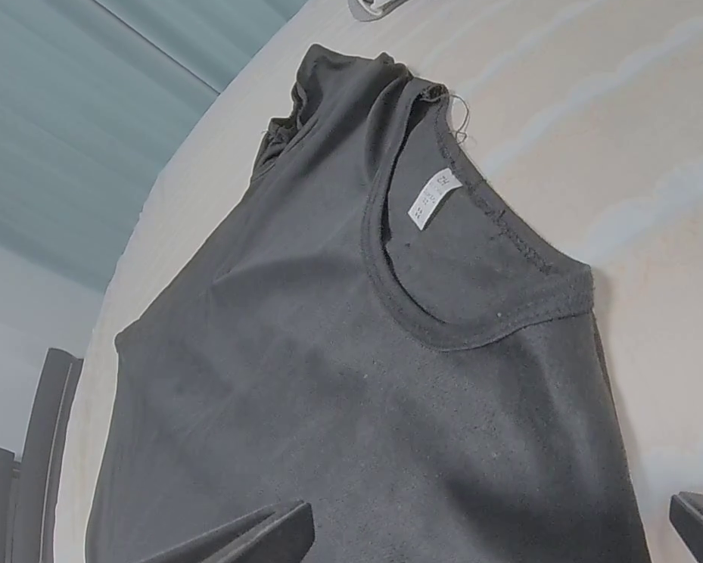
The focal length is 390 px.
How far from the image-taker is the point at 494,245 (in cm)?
14.6

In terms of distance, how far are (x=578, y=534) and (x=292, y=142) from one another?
365mm

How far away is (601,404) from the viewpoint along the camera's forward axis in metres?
0.091

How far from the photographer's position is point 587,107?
145 millimetres

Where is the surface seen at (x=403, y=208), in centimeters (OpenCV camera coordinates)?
(2.6, -3.8, 20.3)

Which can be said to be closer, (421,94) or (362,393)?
(362,393)

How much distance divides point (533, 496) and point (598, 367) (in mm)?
43

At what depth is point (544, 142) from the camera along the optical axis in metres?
0.155

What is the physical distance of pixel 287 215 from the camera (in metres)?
0.309

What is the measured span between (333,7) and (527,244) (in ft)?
2.642

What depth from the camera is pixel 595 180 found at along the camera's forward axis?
0.416 feet

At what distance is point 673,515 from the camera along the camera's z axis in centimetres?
6.5

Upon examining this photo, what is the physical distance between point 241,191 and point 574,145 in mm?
394

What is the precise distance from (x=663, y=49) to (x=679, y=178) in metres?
0.081

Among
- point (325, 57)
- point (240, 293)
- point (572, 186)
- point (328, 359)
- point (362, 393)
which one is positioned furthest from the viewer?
point (325, 57)

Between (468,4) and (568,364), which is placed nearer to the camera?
(568,364)

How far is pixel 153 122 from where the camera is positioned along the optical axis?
1770 mm

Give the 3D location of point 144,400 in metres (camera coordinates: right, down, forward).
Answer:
(-0.230, 0.121, 0.413)

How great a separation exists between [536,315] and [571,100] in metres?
0.112

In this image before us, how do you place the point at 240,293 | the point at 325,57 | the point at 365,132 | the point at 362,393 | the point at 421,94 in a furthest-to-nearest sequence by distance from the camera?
the point at 325,57
the point at 240,293
the point at 365,132
the point at 421,94
the point at 362,393

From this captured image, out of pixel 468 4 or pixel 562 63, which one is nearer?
pixel 562 63

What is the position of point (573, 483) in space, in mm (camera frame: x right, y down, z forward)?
(58, 56, 87)

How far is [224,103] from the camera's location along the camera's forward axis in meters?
1.147
